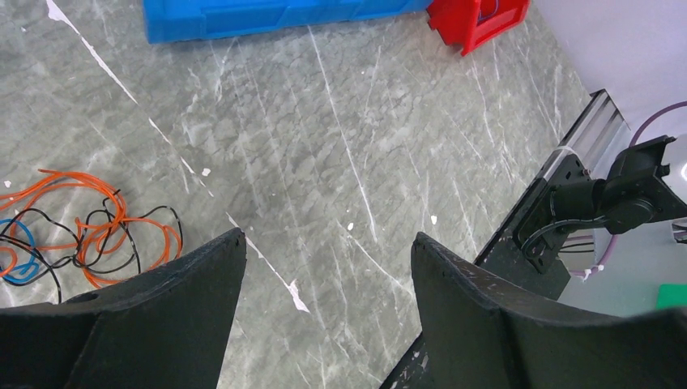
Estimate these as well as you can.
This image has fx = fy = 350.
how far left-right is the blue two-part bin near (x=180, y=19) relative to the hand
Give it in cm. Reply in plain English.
I need to move sideways to line up with the blue two-part bin near (x=180, y=19), and the move is 11.5 centimeters left.
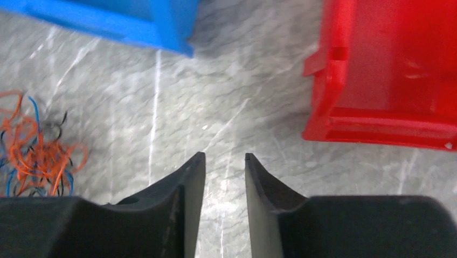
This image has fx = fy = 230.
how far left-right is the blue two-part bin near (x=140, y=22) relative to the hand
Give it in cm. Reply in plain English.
I need to move sideways to line up with the blue two-part bin near (x=140, y=22), and the move is 5.5 centimeters left.
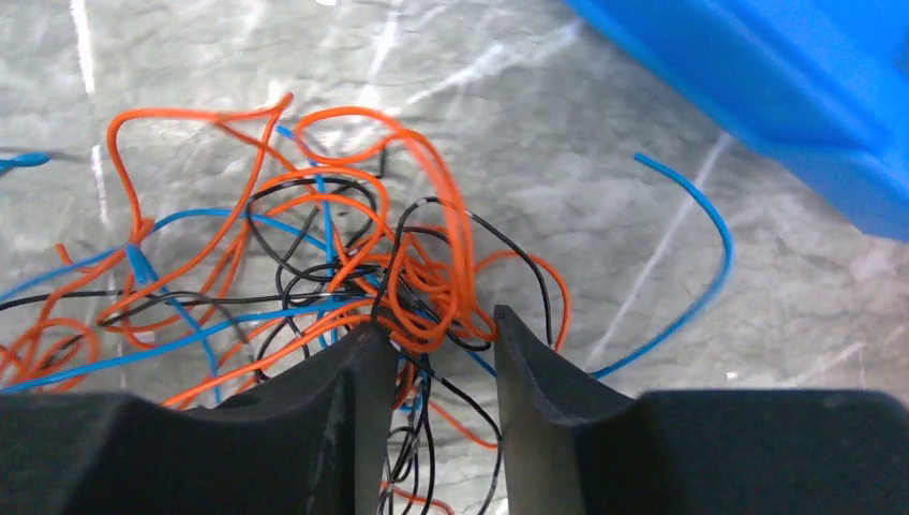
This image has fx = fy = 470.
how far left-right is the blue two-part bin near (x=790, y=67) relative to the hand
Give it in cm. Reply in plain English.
I need to move sideways to line up with the blue two-part bin near (x=790, y=67), and the move is 6.8 centimeters right.
